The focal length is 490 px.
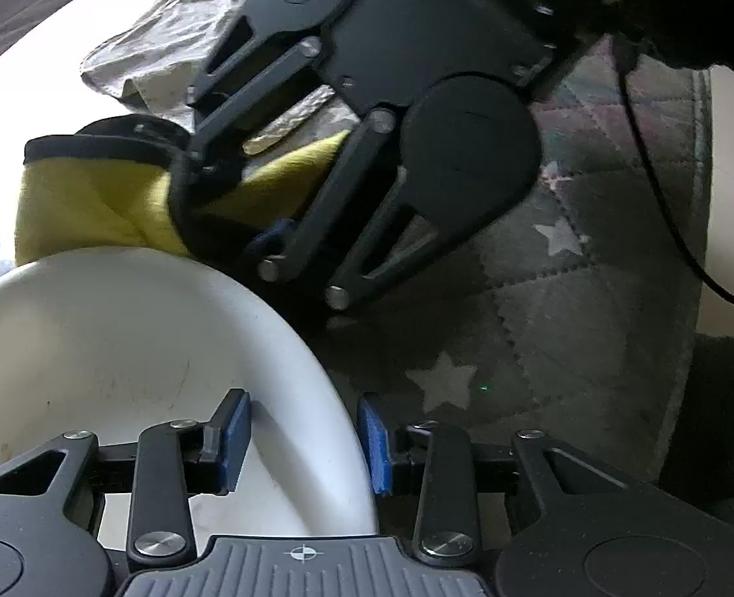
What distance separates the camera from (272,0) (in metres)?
0.153

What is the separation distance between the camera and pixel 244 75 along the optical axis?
0.166m

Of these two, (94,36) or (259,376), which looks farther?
(94,36)

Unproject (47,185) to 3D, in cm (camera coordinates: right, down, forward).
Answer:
(-12.3, -4.4, 15.7)

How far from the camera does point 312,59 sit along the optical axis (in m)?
0.148

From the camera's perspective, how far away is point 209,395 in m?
0.163

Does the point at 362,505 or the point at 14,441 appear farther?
the point at 14,441

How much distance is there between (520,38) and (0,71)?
21.57 inches

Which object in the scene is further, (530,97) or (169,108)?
(169,108)

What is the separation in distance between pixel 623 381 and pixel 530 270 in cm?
6.3

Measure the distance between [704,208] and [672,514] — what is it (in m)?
0.220

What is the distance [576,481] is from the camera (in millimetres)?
82

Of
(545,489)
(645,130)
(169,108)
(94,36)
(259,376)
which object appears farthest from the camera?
(94,36)

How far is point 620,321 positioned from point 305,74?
0.523ft

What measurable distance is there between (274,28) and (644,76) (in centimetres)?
26.6

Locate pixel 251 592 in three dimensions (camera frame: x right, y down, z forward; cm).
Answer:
(-1.3, 3.6, 5.1)

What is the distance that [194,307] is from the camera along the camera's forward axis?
6.29 inches

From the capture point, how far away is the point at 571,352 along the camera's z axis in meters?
0.185

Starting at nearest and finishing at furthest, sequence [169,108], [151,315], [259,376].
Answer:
1. [259,376]
2. [151,315]
3. [169,108]

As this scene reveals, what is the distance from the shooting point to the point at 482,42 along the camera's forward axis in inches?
4.94

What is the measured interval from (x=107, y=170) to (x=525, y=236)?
0.595ft

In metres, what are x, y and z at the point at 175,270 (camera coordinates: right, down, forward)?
(-0.067, -0.010, 0.163)

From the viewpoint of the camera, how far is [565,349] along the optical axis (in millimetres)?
186
